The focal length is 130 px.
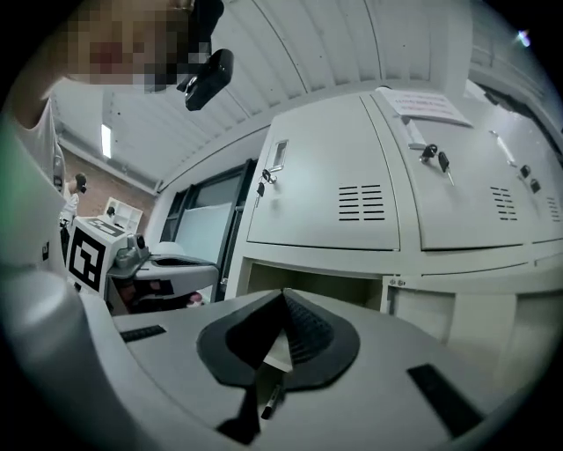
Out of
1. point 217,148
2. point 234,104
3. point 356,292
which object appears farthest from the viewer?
point 217,148

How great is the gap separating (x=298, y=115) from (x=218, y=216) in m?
1.626

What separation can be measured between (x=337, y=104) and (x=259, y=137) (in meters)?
1.301

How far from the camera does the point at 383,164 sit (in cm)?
18.1

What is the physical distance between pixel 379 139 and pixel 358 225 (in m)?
0.181

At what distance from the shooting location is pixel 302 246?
21.0 centimetres

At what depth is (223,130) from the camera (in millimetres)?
1557

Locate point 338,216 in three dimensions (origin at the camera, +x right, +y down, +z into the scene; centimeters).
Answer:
(8.6, -1.2, 19.5)

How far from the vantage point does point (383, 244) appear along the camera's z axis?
0.152 metres

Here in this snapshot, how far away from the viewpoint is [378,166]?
0.603 feet

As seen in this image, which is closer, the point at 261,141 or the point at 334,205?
the point at 334,205

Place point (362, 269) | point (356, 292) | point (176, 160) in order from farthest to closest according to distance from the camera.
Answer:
point (176, 160) → point (356, 292) → point (362, 269)

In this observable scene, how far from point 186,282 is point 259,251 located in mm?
133

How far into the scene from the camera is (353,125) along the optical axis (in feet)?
0.760

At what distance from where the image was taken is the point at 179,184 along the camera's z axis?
256.8cm

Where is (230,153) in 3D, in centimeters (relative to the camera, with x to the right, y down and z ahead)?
(-70.8, -94.9, 160.7)

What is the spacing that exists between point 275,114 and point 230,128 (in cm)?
73.6

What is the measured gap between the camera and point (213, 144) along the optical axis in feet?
5.611

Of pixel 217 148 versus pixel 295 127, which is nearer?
pixel 295 127

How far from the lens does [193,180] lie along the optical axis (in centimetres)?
233.2

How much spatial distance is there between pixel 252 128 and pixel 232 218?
3.516 feet

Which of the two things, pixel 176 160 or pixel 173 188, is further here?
pixel 173 188

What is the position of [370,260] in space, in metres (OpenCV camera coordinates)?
(0.117, 0.048, 0.154)
